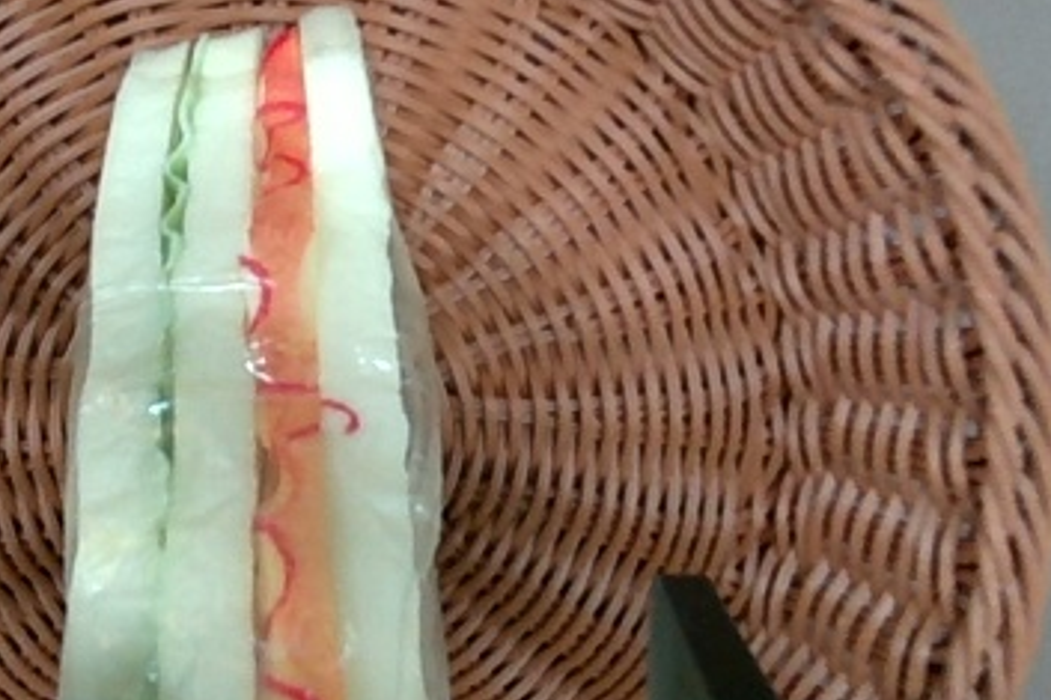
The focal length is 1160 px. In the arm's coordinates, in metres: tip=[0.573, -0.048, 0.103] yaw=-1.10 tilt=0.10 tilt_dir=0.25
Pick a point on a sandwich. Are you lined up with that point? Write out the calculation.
Sandwich: at (254, 478)
Going straight down, the gripper lands at: (318, 594)
Gap right in the image ≈ -0.007 m
Gap up in the image ≈ 0.018 m
Image right, in the arm's axes = (cos(yaw), sin(yaw)) = (cos(-1.10), sin(-1.10)) = (0.454, -0.891)
Image up, in the arm's axes = (-sin(yaw), cos(yaw)) = (0.891, 0.454)
Move = gap right × image right + gap up × image up = -0.007 × (0.454, -0.891) + 0.018 × (0.891, 0.454) = (0.013, 0.014) m
New position = tip + move = (0.573, -0.048) + (0.013, 0.014) = (0.586, -0.034) m
Distance to move = √(0.013² + 0.014²) = 0.019 m
Lined up (within 0.02 m)? 0.019 < 0.02, so yes
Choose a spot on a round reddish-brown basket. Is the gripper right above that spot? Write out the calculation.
Round reddish-brown basket: at (751, 242)
Going straight down, the gripper lands at: (318, 594)
Gap right in the image ≈ 0.091 m
Gap up in the image ≈ 0.041 m
Image right, in the arm's axes = (cos(yaw), sin(yaw)) = (cos(-1.10), sin(-1.10)) = (0.454, -0.891)
Image up, in the arm's axes = (-sin(yaw), cos(yaw)) = (0.891, 0.454)
Move = gap right × image right + gap up × image up = 0.091 × (0.454, -0.891) + 0.041 × (0.891, 0.454) = (0.078, -0.062) m
New position = tip + move = (0.573, -0.048) + (0.078, -0.062) = (0.651, -0.110) m
Distance to move = √(0.078² + (-0.062)²) = 0.100 m
Lined up (within 0.02 m)? 0.100 ≥ 0.02, so no
